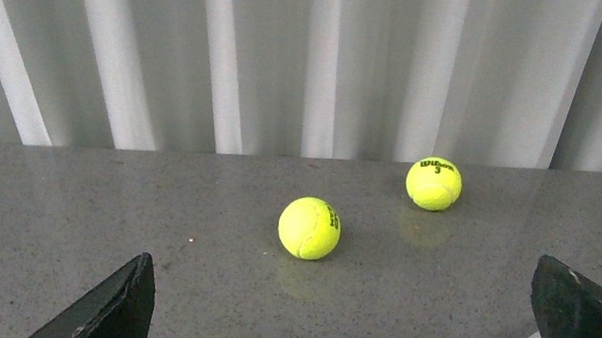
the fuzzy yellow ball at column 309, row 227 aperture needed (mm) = 65
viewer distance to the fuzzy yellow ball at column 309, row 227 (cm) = 47.2
